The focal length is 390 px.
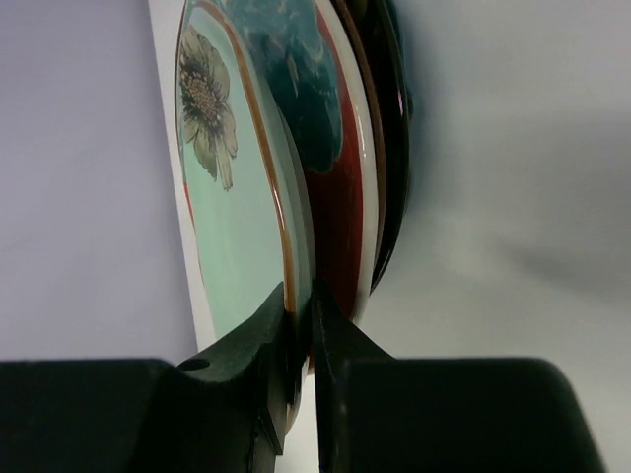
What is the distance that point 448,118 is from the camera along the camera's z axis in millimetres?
167

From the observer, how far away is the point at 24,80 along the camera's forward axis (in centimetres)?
39.4

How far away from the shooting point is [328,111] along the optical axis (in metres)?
0.136

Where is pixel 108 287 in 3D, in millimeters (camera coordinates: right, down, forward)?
(-273, 63, 506)

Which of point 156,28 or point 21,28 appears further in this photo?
point 156,28

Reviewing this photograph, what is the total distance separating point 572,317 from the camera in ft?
0.461

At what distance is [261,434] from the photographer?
0.254 feet

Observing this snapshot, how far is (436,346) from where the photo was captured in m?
0.197

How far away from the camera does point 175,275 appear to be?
0.556 meters

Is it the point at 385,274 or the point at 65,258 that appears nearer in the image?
the point at 385,274

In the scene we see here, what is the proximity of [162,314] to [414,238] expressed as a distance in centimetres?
46.9

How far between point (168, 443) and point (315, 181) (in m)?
0.123

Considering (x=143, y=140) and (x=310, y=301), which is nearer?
(x=310, y=301)

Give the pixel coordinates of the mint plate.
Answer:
(232, 227)

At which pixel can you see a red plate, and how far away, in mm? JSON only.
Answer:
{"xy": [340, 197], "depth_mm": 139}

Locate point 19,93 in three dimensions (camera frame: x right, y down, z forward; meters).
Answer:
(-0.306, -0.150, 0.395)

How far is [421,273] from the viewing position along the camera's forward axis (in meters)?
0.196

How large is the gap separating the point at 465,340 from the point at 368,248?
0.274 ft

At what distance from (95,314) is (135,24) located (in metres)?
0.360
